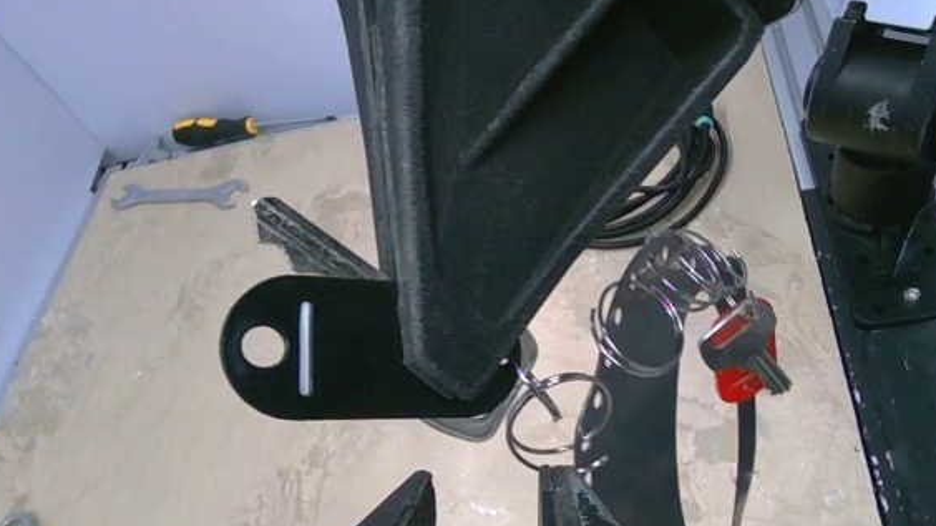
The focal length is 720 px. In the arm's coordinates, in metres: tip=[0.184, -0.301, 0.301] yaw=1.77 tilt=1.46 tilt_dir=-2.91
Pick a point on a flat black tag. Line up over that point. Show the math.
Flat black tag: pixel (301, 350)
Going straight down, the gripper lands at: (495, 479)
Offset right in the image: about -0.012 m
Offset up in the image: about -0.003 m
Image right, in the arm's axes = (cos(yaw), sin(yaw)) = (cos(1.77), sin(1.77)) = (-0.198, 0.980)
Image up, in the arm's axes = (-sin(yaw), cos(yaw)) = (-0.980, -0.198)
Move = offset right * image right + offset up * image up = -0.012 * (-0.198, 0.980) + (-0.003) * (-0.980, -0.198) = (0.005, -0.011) m
Goal = tip + move = (0.184, -0.301) + (0.005, -0.011) = (0.189, -0.312) m
Distance to move = sqrt(0.005^2 + (-0.011)^2) = 0.012 m
Already lined up (within 0.02 m)? 0.012 < 0.02, so yes
